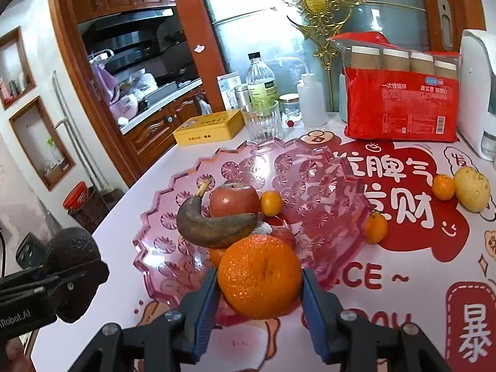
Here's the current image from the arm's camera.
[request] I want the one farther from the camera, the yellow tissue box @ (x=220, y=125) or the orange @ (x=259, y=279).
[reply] the yellow tissue box
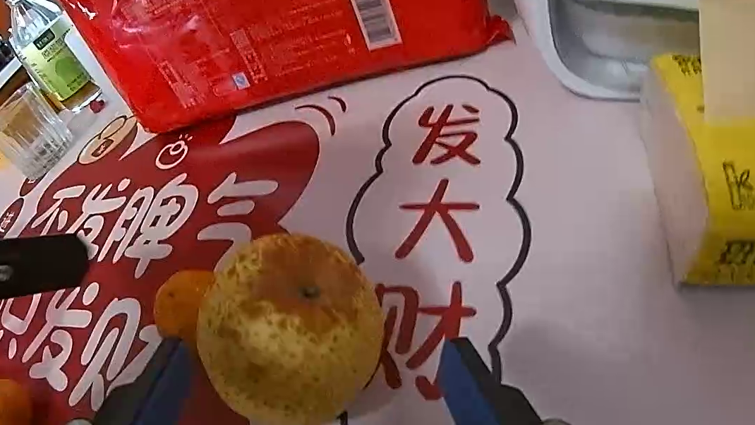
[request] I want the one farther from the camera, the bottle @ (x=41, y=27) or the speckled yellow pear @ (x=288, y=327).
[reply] the bottle
